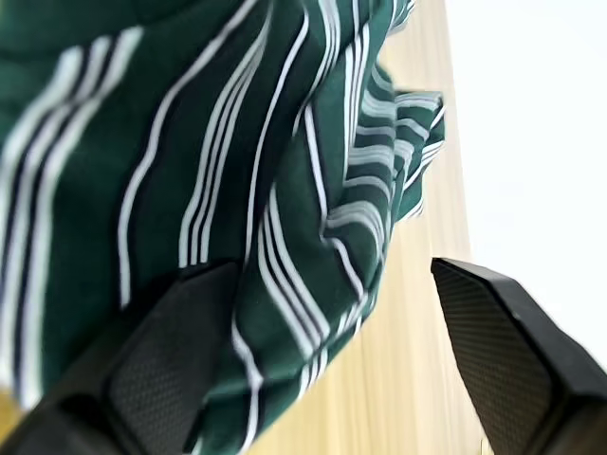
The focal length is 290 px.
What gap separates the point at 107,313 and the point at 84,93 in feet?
0.190

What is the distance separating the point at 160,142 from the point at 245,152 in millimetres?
29

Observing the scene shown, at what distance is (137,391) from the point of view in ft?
0.179

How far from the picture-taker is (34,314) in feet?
0.221

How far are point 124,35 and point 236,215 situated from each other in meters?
0.058

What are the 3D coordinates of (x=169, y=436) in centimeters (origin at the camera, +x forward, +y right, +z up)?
(6.4, -3.1, -4.3)

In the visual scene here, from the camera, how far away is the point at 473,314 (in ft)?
0.240

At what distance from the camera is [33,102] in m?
0.069

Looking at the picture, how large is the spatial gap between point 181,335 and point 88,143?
2.23 inches

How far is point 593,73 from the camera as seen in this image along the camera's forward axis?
51.1cm

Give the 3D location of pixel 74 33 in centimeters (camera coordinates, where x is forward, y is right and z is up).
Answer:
(7.2, -6.0, 5.4)

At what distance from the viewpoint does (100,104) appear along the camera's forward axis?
7.8 cm

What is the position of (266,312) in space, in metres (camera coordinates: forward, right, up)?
(0.096, -0.014, -0.023)

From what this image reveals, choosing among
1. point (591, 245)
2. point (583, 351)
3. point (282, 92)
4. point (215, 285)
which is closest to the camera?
point (583, 351)

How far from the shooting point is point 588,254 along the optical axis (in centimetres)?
52.1

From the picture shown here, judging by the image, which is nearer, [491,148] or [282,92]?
[282,92]

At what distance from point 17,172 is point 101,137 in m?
0.021

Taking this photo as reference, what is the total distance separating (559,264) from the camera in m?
0.546

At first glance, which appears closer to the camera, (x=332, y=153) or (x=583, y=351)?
(x=583, y=351)

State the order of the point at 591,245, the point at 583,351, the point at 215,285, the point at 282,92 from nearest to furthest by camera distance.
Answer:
the point at 583,351 < the point at 215,285 < the point at 282,92 < the point at 591,245

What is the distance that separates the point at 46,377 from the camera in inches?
2.69

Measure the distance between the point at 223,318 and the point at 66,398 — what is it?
0.043 meters

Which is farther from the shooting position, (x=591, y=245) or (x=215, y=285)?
(x=591, y=245)
